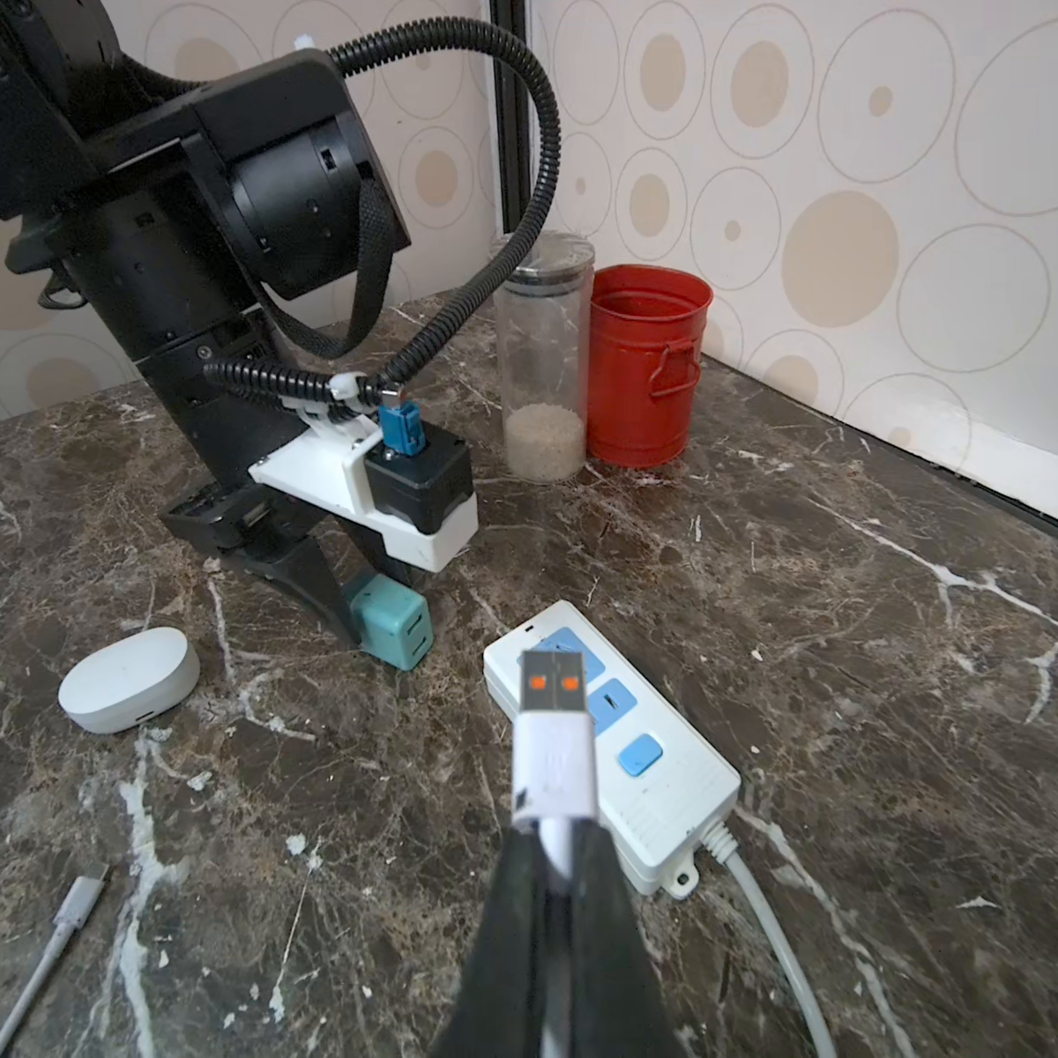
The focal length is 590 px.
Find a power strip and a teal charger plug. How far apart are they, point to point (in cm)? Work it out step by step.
Power strip: at (668, 784), depth ~ 25.6 cm
Teal charger plug: at (392, 611), depth ~ 31.4 cm
Offset across the image ~ 14.9 cm
Depth offset = 31.4 - 25.6 = 5.8 cm
Straight-line distance = sqrt(offset across the image**2 + depth offset**2) = sqrt(14.9**2 + 5.8**2) = 16.0 cm
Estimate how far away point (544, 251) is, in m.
0.37
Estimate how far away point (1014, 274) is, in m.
0.43
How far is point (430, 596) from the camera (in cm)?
37.5
